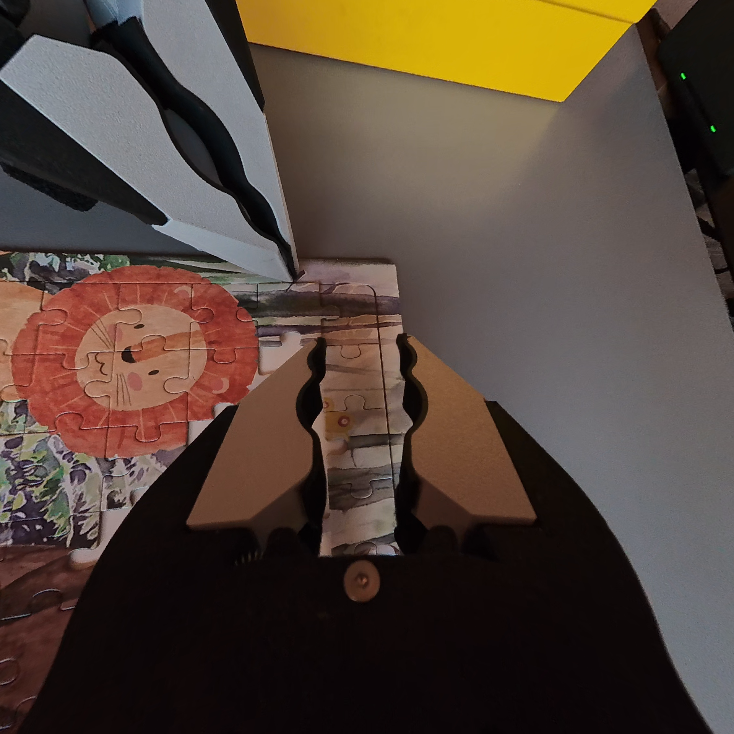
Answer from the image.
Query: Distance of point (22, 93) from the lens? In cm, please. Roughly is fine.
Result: 7 centimetres
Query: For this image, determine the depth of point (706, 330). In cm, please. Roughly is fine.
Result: 21 centimetres
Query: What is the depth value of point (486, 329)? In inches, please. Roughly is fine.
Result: 7 inches
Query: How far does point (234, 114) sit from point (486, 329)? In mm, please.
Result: 151 millimetres
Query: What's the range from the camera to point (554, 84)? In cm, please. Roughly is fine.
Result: 21 centimetres
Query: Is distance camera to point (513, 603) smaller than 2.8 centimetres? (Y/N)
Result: N
